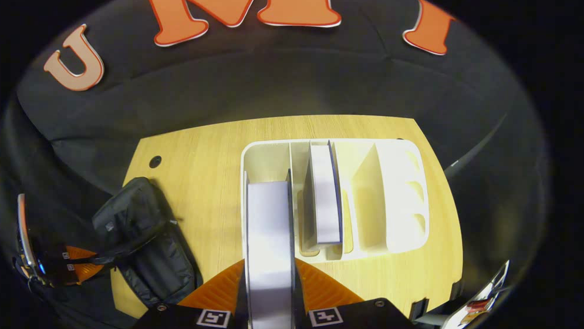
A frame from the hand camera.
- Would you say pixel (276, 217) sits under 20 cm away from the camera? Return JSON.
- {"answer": true}
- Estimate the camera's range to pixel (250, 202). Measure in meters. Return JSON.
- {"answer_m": 0.135}
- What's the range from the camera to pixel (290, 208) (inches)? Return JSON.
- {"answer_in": 5.3}
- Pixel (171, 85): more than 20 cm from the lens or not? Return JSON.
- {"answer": true}
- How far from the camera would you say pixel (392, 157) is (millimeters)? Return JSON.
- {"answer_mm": 334}
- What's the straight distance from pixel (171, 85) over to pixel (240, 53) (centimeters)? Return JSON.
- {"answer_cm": 21.5}
